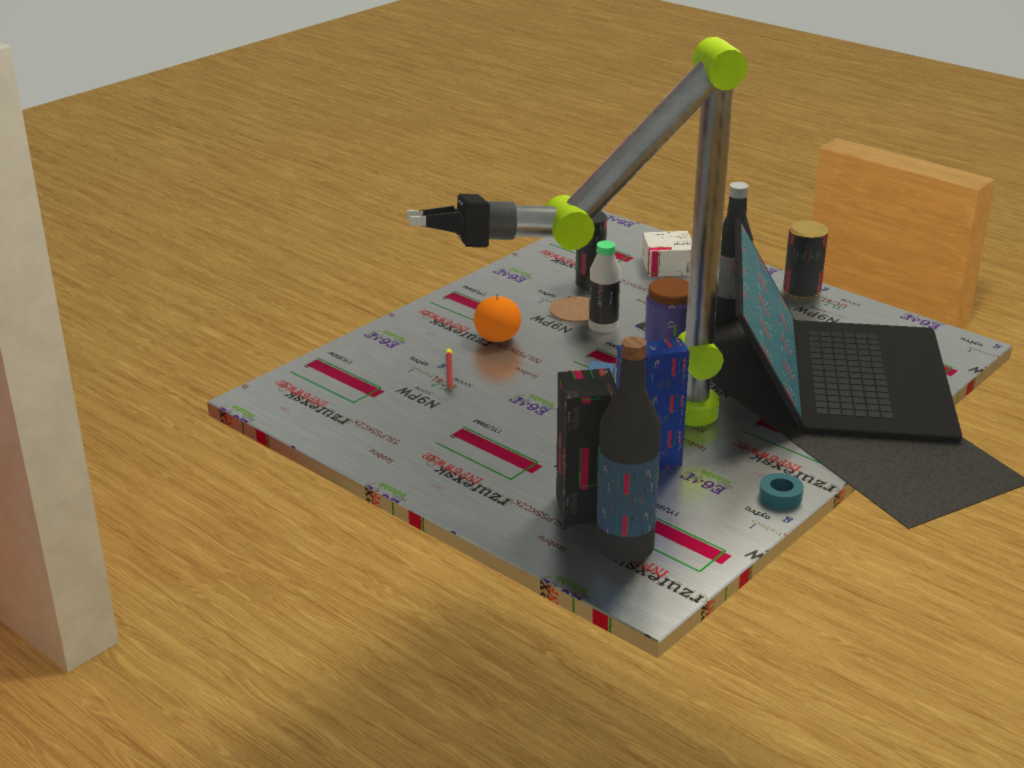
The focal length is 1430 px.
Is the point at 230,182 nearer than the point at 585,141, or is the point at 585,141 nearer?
the point at 230,182

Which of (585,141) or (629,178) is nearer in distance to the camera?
(629,178)

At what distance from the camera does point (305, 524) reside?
3.512 metres

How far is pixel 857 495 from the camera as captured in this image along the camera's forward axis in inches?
142.16

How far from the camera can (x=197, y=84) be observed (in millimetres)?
6411

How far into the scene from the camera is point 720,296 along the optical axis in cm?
239.9

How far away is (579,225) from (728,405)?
464mm

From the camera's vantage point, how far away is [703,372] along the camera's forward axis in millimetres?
2081

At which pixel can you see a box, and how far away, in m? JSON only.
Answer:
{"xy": [580, 440], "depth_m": 1.846}

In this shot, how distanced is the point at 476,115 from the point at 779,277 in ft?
12.032

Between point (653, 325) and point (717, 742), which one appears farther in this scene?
point (717, 742)

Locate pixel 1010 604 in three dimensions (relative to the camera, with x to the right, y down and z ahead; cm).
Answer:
(112.5, 49.8, 323.6)

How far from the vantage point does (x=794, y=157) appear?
18.427 feet

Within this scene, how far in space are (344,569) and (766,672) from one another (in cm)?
99.9

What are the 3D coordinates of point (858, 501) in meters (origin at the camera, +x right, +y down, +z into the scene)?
(0.867, 0.294, 3.588)

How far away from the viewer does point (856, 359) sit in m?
2.268

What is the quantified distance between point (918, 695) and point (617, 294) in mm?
1213

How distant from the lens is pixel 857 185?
435.8 cm
